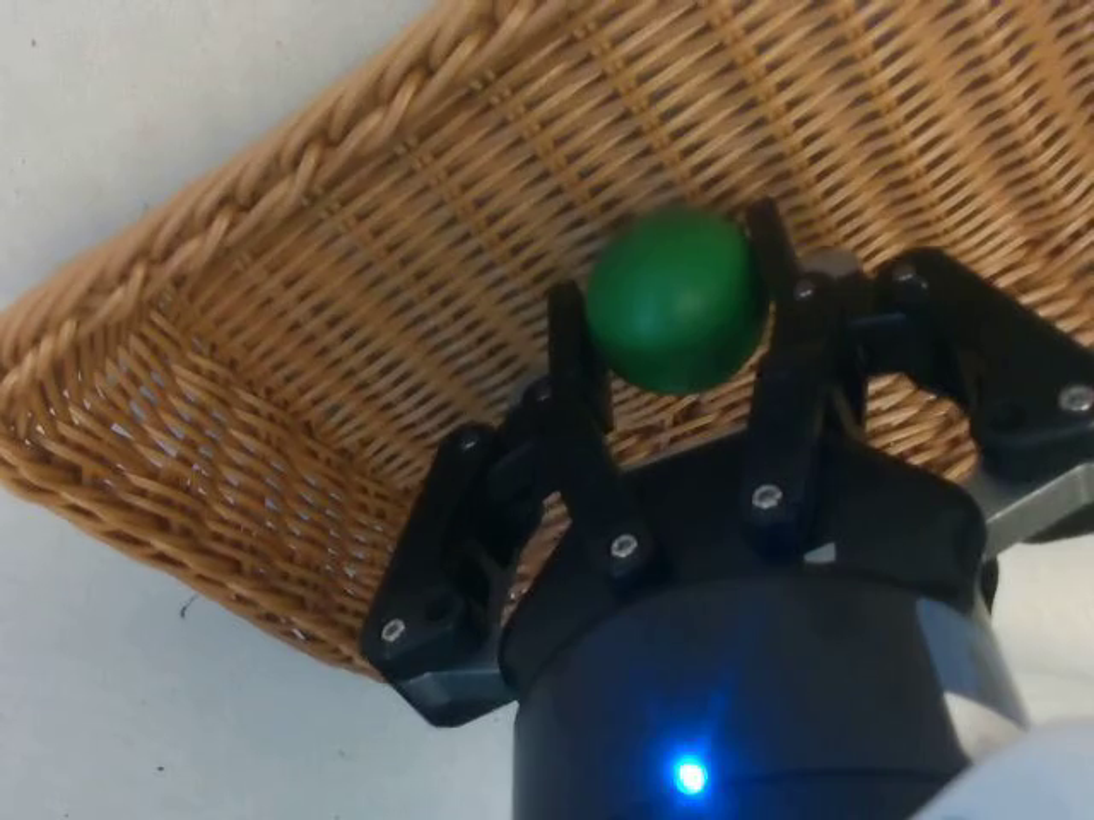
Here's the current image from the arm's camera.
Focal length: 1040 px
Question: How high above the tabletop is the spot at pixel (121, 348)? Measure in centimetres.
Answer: 2.9cm

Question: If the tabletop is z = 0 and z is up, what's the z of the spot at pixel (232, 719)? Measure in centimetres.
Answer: 0.0cm

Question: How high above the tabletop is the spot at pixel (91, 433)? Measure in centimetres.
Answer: 4.9cm

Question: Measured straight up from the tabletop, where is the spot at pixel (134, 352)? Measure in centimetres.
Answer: 2.6cm

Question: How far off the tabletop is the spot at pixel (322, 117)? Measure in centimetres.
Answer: 6.0cm

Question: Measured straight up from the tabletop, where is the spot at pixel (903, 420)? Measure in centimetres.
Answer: 2.8cm

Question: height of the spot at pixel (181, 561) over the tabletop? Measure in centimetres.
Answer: 6.1cm

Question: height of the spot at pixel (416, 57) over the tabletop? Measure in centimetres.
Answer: 5.9cm

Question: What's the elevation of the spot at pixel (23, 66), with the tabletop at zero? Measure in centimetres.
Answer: 0.0cm

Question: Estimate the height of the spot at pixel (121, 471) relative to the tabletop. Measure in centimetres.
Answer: 5.2cm

